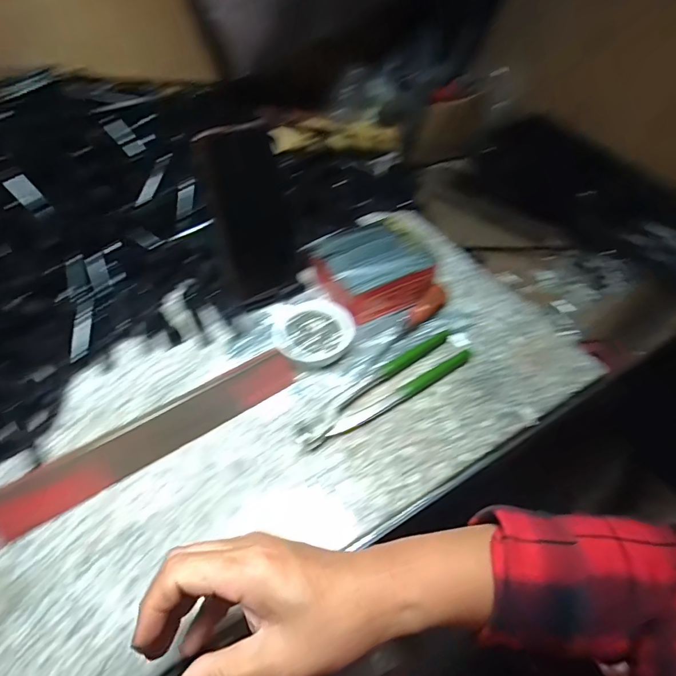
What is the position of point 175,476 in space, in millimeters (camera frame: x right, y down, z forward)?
(-136, 116, 375)

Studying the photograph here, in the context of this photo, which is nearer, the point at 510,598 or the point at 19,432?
the point at 510,598

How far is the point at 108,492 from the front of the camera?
0.36 meters

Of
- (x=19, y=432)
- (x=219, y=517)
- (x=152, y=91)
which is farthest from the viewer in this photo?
(x=152, y=91)

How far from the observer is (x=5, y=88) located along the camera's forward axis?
20.19 inches

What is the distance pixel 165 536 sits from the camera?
0.34m

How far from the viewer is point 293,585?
8.90 inches

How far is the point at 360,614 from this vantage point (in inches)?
9.04

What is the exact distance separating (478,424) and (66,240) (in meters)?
0.46

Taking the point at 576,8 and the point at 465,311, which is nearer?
the point at 465,311

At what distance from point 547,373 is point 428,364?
12.5 centimetres

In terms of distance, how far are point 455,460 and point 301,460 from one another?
0.14 m

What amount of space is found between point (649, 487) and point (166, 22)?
3.251 feet

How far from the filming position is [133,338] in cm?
46.6

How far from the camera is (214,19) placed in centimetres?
53.0

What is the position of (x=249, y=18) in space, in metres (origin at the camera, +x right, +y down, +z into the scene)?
(-0.105, -0.378, 0.531)

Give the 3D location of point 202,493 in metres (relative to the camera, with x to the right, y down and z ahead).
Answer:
(-0.111, 0.128, 0.369)

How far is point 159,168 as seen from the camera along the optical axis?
54.3 centimetres

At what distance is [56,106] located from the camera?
1.729 ft

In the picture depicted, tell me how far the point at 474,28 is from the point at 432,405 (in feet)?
2.26

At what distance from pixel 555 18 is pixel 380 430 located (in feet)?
2.09

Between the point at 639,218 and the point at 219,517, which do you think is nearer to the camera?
the point at 219,517

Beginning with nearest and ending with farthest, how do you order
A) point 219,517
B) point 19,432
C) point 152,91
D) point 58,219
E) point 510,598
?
point 510,598, point 219,517, point 19,432, point 58,219, point 152,91
